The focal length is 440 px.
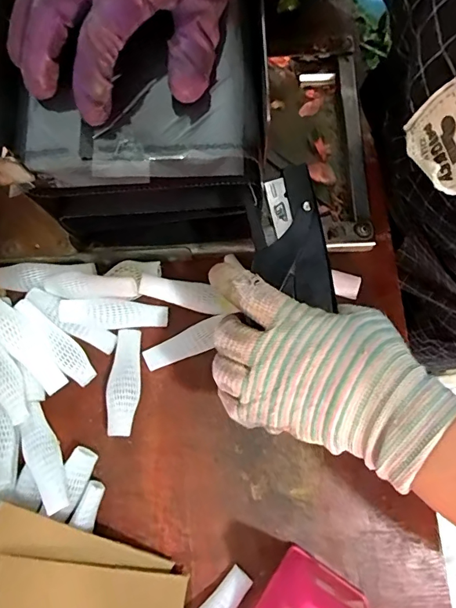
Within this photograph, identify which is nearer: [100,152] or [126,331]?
[100,152]

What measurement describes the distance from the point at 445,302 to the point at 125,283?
0.314 metres

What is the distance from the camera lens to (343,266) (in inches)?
15.60

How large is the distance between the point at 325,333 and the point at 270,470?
167mm

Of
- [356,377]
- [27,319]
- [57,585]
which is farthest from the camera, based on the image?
[27,319]

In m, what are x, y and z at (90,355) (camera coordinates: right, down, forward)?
(-0.122, 0.046, 0.389)

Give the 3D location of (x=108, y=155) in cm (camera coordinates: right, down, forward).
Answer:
(-7.0, -8.6, 25.6)

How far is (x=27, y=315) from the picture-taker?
1.232 ft

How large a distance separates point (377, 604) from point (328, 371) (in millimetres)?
224

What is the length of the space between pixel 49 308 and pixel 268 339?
0.734 feet

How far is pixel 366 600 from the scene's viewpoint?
337 millimetres

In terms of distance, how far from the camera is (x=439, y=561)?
1.134ft

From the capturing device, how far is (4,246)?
39.5 centimetres

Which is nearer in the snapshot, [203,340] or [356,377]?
[356,377]

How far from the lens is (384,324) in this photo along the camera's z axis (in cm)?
26.5

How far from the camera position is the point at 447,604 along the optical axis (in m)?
0.338

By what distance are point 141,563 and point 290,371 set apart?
0.212 m

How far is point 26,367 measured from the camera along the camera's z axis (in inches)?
14.59

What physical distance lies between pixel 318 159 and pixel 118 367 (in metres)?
0.269

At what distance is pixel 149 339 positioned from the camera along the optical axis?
39.0cm

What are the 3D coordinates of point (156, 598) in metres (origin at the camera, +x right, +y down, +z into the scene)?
(-0.054, 0.222, 0.332)

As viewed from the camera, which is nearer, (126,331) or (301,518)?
(301,518)

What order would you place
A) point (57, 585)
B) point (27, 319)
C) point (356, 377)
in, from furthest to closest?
point (27, 319) → point (57, 585) → point (356, 377)
